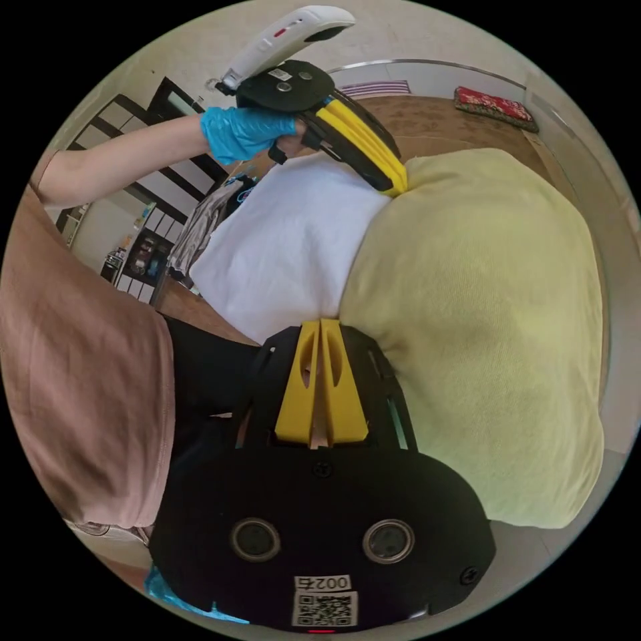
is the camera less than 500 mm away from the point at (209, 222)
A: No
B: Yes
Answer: A
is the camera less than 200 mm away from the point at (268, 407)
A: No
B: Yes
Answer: B
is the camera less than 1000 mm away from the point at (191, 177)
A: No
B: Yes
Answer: A
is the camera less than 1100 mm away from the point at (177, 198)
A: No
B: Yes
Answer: A
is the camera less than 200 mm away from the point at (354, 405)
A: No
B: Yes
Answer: B
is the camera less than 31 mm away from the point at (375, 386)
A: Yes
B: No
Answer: B
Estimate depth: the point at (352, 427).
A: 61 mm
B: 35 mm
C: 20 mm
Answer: A
